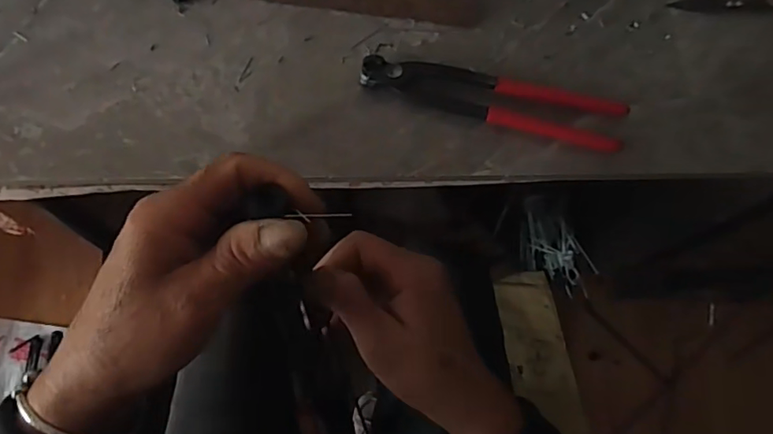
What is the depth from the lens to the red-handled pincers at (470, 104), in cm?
40.9
